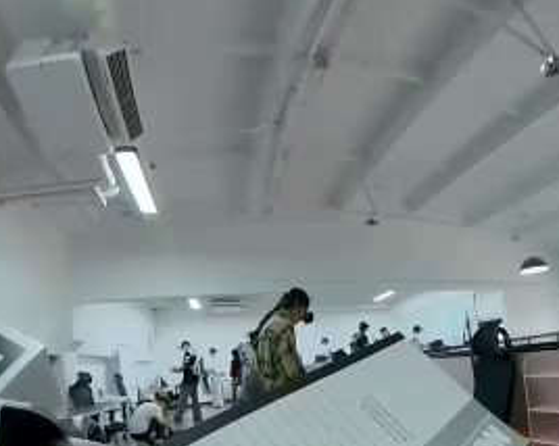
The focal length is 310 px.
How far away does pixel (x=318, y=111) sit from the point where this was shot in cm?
352 centimeters
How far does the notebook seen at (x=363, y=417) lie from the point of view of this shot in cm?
16 centimeters
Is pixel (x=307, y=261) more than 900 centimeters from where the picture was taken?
no
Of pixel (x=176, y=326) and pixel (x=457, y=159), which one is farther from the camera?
pixel (x=176, y=326)
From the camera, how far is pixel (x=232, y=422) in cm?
15 centimeters
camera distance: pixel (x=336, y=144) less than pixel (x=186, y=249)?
yes
